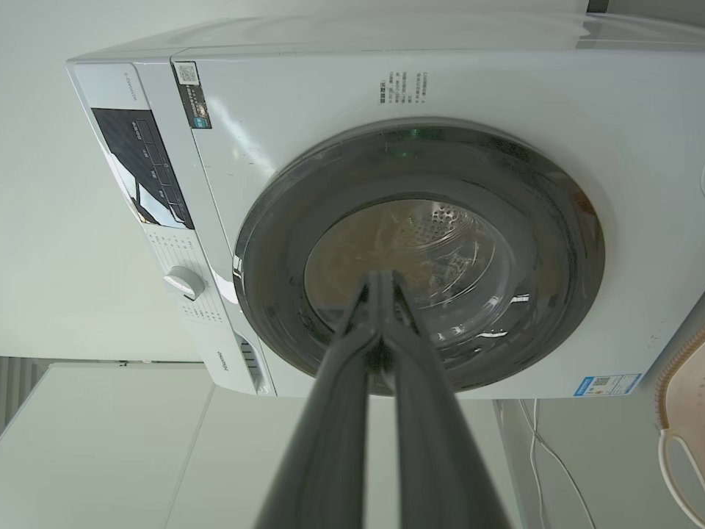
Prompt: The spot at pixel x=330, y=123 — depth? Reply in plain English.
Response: The spot at pixel x=330, y=123 lies at roughly 0.380 metres from the camera.

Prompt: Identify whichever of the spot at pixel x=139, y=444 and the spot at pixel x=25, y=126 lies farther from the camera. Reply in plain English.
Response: From the camera's viewpoint, the farther of the spot at pixel x=139, y=444 and the spot at pixel x=25, y=126 is the spot at pixel x=139, y=444.

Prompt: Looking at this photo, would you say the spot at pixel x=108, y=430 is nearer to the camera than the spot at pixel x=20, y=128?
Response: nope

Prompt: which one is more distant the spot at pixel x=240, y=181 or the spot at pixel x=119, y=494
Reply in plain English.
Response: Between the spot at pixel x=240, y=181 and the spot at pixel x=119, y=494, the more distant from the lens is the spot at pixel x=119, y=494.

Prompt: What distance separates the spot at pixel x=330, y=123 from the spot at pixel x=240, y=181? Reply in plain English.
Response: The distance from the spot at pixel x=330, y=123 to the spot at pixel x=240, y=181 is 0.132 metres.

